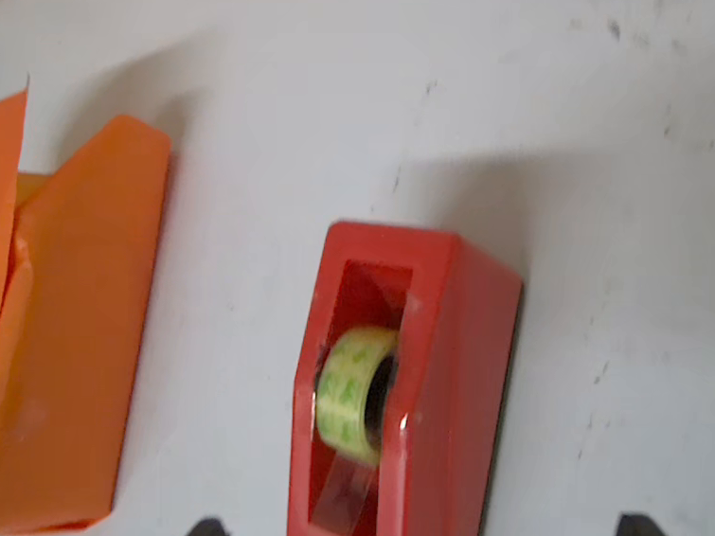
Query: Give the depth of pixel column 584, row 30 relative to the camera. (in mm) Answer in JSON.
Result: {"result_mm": 273}
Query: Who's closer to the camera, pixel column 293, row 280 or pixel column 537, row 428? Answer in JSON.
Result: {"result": "pixel column 537, row 428"}
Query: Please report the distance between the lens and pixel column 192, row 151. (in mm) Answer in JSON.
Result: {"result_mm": 417}
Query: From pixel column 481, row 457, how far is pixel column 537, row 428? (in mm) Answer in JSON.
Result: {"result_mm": 25}
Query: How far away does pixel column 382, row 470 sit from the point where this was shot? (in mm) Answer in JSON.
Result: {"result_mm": 212}
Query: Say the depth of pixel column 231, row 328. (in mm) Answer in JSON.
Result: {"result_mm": 356}
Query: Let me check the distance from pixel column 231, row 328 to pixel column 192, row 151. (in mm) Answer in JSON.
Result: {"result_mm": 123}
